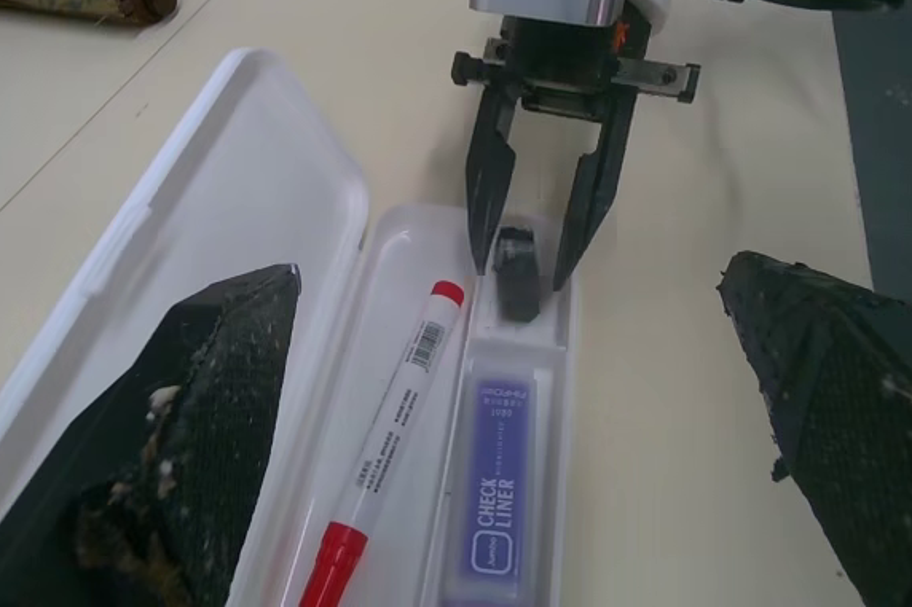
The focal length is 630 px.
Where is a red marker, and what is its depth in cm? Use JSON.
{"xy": [356, 518], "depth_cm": 19.1}
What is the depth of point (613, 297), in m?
0.254
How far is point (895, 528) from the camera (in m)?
0.064
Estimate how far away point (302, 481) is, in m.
0.207
